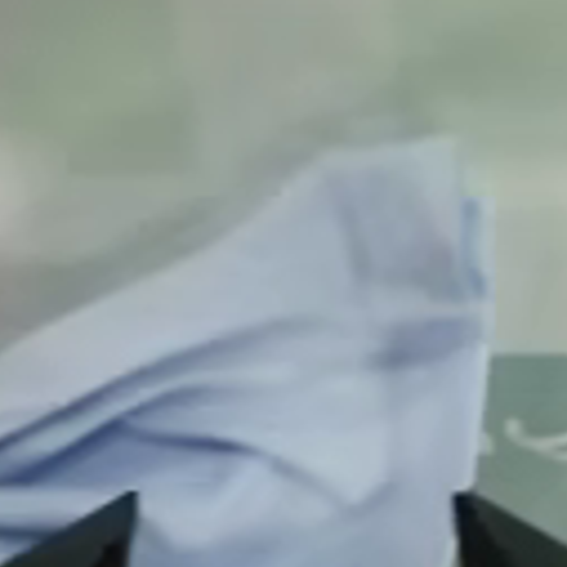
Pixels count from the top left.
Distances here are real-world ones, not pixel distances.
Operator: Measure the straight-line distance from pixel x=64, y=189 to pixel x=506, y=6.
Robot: 9.1 centimeters
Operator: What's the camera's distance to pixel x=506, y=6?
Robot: 17.7 centimeters
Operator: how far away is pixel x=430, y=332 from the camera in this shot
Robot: 18.9 centimeters
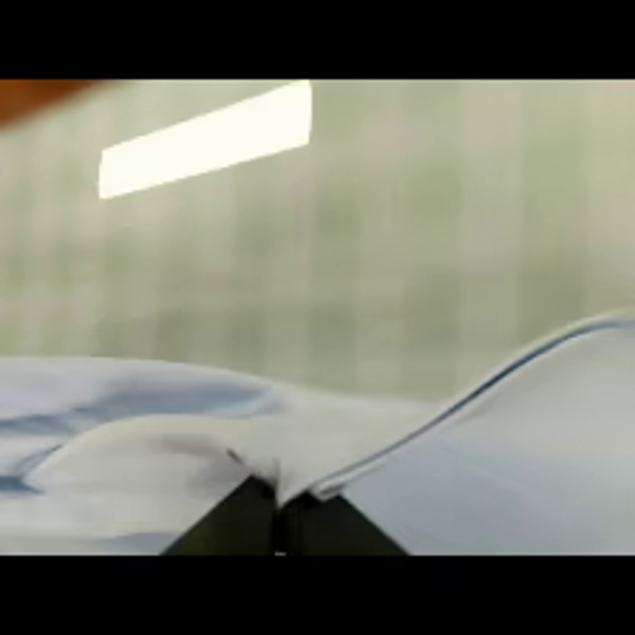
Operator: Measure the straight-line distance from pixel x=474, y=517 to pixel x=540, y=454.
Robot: 5.5 centimeters
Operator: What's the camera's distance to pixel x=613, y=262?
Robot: 38.6 centimeters
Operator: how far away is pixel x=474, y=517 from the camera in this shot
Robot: 40.0 centimeters
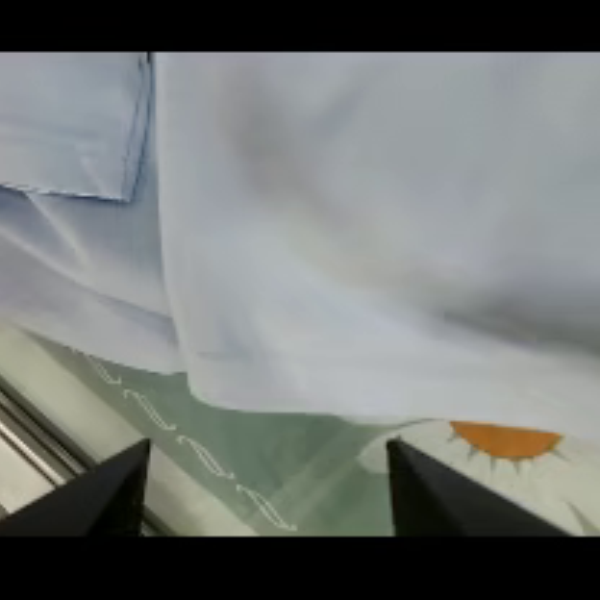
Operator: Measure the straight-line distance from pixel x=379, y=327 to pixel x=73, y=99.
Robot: 14.4 centimeters
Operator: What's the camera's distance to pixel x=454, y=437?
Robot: 21.4 centimeters
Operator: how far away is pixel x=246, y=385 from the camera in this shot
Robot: 26.3 centimeters
